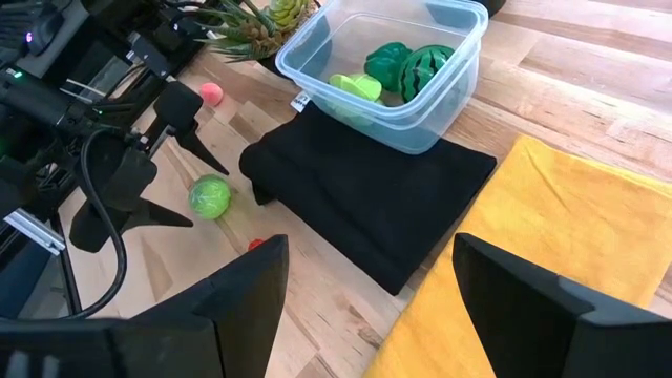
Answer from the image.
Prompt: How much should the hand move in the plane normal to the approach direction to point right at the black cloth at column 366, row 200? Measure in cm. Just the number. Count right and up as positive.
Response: (1.1, -6.4)

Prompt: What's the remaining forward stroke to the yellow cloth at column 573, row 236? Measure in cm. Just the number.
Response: 11.5

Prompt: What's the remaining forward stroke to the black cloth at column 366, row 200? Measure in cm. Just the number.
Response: 19.7

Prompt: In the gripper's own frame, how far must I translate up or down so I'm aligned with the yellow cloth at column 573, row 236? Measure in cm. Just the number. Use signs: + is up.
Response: -5.8

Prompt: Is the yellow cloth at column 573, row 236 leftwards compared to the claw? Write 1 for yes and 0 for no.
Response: 0

